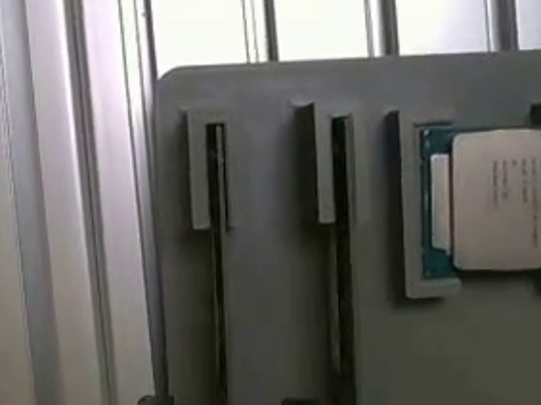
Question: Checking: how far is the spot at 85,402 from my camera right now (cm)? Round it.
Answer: 24 cm.

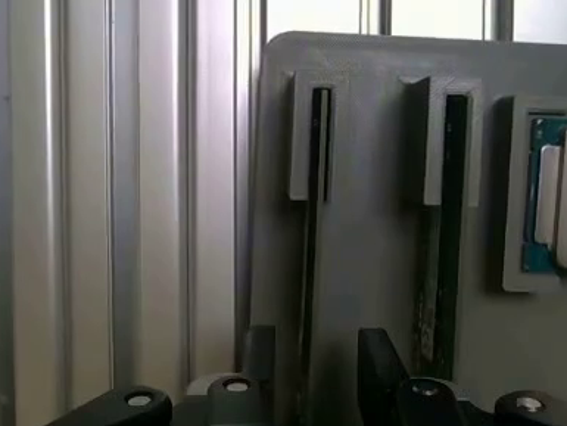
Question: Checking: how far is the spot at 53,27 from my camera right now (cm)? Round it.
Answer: 18 cm.

